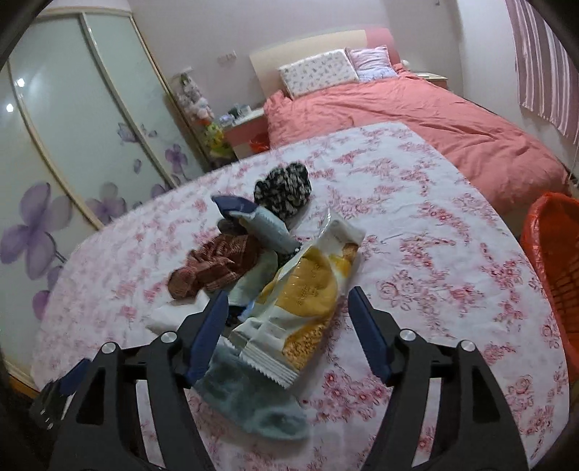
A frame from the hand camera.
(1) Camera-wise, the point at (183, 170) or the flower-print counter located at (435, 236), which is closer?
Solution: The flower-print counter located at (435, 236)
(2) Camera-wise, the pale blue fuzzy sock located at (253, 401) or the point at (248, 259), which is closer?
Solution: The pale blue fuzzy sock located at (253, 401)
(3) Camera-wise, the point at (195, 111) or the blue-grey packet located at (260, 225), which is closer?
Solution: The blue-grey packet located at (260, 225)
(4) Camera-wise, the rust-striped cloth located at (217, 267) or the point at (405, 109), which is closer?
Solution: The rust-striped cloth located at (217, 267)
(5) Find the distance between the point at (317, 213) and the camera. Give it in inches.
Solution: 10.3 inches
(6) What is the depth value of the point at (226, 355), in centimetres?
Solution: 12.6 centimetres
